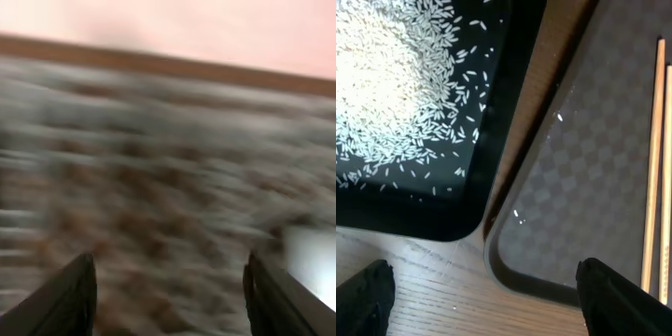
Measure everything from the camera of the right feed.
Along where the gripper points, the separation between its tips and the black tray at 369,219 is 3.9 inches.
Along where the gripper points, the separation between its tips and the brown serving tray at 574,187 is 6.1 inches.
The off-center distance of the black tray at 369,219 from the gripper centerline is 3.0 inches left.
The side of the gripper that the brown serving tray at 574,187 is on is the right.
